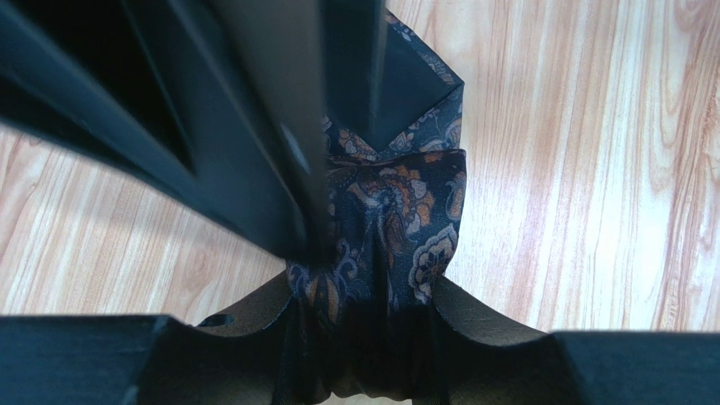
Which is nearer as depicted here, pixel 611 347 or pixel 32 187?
pixel 611 347

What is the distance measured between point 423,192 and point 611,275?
103 mm

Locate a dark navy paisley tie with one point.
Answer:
[397, 203]

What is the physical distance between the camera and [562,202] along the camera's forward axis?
155 millimetres

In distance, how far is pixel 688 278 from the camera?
0.489 ft

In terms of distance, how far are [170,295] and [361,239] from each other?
0.356 ft

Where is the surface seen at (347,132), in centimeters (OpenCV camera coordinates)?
(-0.6, -2.7, 13.5)

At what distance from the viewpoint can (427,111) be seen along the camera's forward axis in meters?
0.154

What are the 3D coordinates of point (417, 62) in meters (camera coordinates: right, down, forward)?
(0.023, -0.062, 0.158)

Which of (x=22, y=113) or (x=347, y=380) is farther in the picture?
(x=347, y=380)

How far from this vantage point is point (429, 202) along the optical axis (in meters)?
0.104

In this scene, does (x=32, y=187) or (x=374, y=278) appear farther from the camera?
(x=32, y=187)

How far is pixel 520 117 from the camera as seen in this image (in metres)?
0.161

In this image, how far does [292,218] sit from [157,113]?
1.18 inches

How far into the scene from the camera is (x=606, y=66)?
0.528ft

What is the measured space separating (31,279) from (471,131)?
210 millimetres

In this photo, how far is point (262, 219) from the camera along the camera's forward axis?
0.076 meters

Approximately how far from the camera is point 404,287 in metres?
0.095
